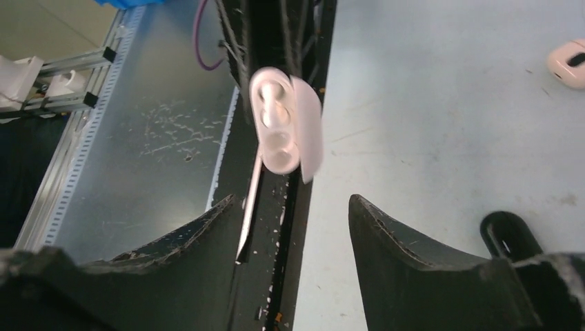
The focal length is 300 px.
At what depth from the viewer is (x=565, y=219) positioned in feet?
0.923

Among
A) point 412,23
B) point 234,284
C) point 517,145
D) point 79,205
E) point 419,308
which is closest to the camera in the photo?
point 419,308

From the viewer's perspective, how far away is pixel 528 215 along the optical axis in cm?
29.3

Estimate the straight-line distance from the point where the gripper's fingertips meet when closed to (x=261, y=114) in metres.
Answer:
0.057

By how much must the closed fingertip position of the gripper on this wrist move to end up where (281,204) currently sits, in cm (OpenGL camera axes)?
(-1.8, -3.4, -25.1)

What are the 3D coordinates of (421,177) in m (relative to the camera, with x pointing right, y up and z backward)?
(0.148, -0.014, -0.345)

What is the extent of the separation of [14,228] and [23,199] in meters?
0.068

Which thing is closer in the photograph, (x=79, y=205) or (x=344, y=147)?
(x=344, y=147)

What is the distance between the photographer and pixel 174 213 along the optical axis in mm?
463

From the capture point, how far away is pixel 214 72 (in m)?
0.542

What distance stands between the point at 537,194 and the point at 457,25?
0.785 feet

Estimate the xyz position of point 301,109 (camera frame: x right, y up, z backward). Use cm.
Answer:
(0.3, 3.0, -15.9)

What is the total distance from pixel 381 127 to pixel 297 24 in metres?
0.235

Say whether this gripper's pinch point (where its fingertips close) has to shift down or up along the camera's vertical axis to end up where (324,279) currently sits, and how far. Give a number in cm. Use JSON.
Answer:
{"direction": "down", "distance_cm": 11.5}

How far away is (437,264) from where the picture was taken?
0.065 meters

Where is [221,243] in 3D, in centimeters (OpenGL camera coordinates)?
(-2.7, -2.8, -10.8)

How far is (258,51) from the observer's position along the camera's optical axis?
23.4cm

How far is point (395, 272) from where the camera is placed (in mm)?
78

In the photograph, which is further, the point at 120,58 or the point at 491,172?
the point at 120,58

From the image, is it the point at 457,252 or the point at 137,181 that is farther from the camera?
the point at 137,181

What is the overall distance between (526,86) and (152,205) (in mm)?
543

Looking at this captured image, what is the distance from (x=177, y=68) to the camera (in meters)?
0.590

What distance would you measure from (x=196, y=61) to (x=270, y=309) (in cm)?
46.6

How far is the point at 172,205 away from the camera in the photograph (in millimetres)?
471

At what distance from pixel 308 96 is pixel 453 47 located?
12.79 inches

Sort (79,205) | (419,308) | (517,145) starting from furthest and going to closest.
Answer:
(79,205) → (517,145) → (419,308)

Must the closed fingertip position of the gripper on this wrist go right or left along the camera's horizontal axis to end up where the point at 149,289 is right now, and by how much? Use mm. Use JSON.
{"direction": "left", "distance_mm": 27}
